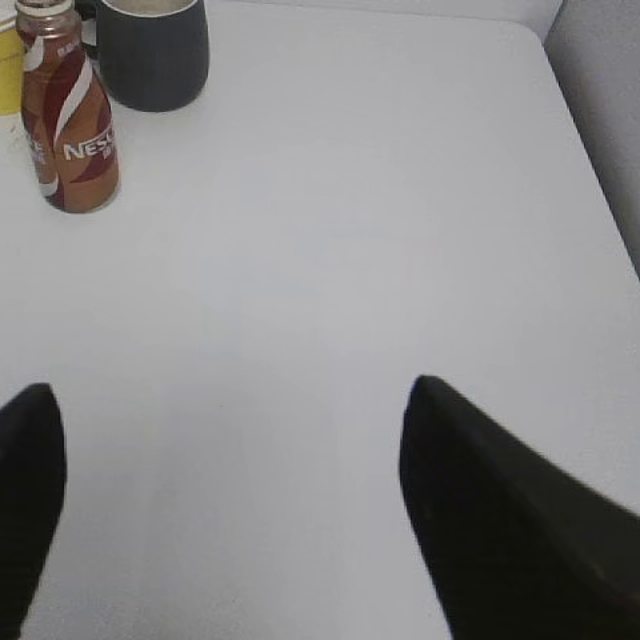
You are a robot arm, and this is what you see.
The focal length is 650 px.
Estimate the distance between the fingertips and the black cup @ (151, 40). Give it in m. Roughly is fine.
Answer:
0.42 m
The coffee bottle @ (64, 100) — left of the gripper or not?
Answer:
yes
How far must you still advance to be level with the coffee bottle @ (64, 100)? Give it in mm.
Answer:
312 mm
